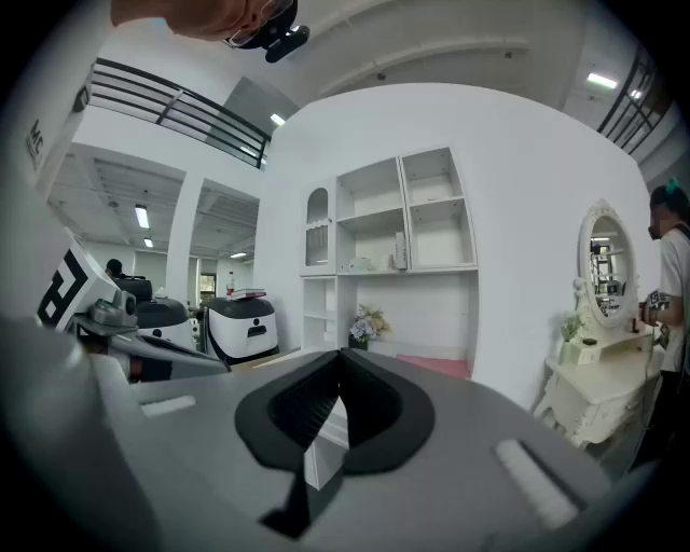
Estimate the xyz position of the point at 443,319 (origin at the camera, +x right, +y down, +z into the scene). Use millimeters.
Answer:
(560, 265, 801)

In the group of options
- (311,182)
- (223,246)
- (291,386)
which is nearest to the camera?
(291,386)

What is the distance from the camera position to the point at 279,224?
5.332ft

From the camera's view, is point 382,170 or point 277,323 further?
point 277,323

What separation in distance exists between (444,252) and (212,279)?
725.0cm

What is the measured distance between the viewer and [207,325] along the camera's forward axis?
1078 millimetres

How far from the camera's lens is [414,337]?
2.873 ft

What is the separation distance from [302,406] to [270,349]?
4.526 feet

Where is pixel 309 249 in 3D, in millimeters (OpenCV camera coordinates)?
(-207, -143, 1023)

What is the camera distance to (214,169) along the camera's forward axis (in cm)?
143.4

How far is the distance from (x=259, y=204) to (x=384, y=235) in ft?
5.898

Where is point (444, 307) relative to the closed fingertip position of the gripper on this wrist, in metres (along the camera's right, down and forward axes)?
(0.572, 0.145, 0.698)

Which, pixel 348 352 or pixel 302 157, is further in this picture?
pixel 302 157

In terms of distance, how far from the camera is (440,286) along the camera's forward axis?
2.715ft

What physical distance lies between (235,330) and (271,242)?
101.3 centimetres

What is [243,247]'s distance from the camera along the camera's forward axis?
446.7cm

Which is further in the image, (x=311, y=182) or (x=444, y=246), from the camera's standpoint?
(x=311, y=182)

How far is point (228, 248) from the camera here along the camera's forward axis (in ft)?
15.003

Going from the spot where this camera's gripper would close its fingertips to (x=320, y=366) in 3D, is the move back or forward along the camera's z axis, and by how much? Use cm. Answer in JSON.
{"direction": "back", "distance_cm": 2.0}

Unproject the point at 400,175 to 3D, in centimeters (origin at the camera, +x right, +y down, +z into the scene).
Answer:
(30.1, -50.3, 74.9)

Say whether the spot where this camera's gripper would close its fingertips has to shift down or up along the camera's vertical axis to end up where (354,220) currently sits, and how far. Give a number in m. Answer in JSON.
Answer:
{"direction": "up", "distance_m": 0.350}

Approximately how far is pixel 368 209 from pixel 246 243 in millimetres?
4188

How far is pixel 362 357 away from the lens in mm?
95

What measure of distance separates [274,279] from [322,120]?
1.890 meters

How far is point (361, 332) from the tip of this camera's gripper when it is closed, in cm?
80.4

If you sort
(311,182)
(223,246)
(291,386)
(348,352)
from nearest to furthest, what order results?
(291,386) → (348,352) → (311,182) → (223,246)

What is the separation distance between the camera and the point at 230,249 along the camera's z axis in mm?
4670
